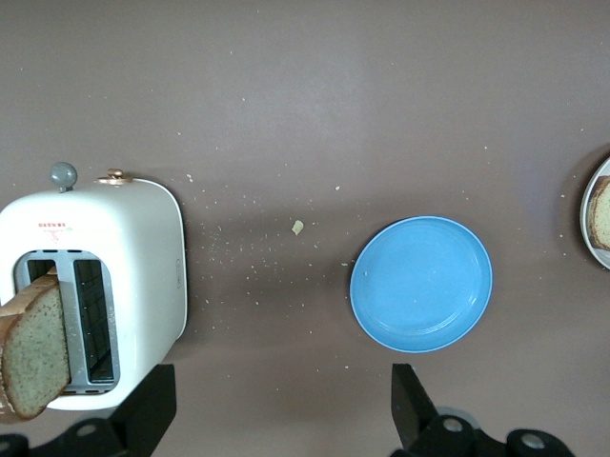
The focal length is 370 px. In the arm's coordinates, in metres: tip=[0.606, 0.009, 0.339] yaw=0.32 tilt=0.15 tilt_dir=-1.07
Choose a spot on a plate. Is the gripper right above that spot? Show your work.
Plate: at (422, 278)
Going straight down, the gripper lands at: (293, 219)
Offset right in the image ≈ 0.179 m
Offset up in the image ≈ -0.088 m
Image right, in the arm's axes = (cos(yaw), sin(yaw)) = (cos(0.32), sin(0.32)) = (0.949, 0.315)
Image up, in the arm's axes = (-sin(yaw), cos(yaw)) = (-0.315, 0.949)
Move = offset right × image right + offset up × image up = 0.179 × (0.949, 0.315) + (-0.088) × (-0.315, 0.949) = (0.198, -0.027) m
Target = tip + move = (0.606, 0.009) + (0.198, -0.027) = (0.804, -0.018) m
Distance to move = √(0.198² + (-0.027)²) = 0.200 m
Lined up (within 0.02 m)? 0.200 ≥ 0.02, so no
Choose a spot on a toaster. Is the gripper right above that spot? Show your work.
Toaster: at (111, 232)
Going straight down, the gripper lands at: (293, 219)
Offset right in the image ≈ -0.165 m
Offset up in the image ≈ 0.024 m (measured parallel to the ground, though from here the point appears below the landing spot)
Image right, in the arm's axes = (cos(yaw), sin(yaw)) = (cos(0.32), sin(0.32)) = (0.949, 0.315)
Image up, in the arm's axes = (-sin(yaw), cos(yaw)) = (-0.315, 0.949)
Move = offset right × image right + offset up × image up = -0.165 × (0.949, 0.315) + 0.024 × (-0.315, 0.949) = (-0.164, -0.029) m
Target = tip + move = (0.606, 0.009) + (-0.164, -0.029) = (0.442, -0.020) m
Distance to move = √((-0.164)² + (-0.029)²) = 0.167 m
Lined up (within 0.02 m)? 0.167 ≥ 0.02, so no
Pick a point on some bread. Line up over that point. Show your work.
Bread: at (34, 368)
Going straight down, the gripper lands at: (293, 219)
Offset right in the image ≈ -0.223 m
Offset up in the image ≈ -0.085 m
Image right, in the arm's axes = (cos(yaw), sin(yaw)) = (cos(0.32), sin(0.32)) = (0.949, 0.315)
Image up, in the arm's axes = (-sin(yaw), cos(yaw)) = (-0.315, 0.949)
Move = offset right × image right + offset up × image up = -0.223 × (0.949, 0.315) + (-0.085) × (-0.315, 0.949) = (-0.185, -0.151) m
Target = tip + move = (0.606, 0.009) + (-0.185, -0.151) = (0.421, -0.142) m
Distance to move = √((-0.185)² + (-0.151)²) = 0.239 m
Lined up before the move (within 0.02 m)? 0.239 ≥ 0.02, so no
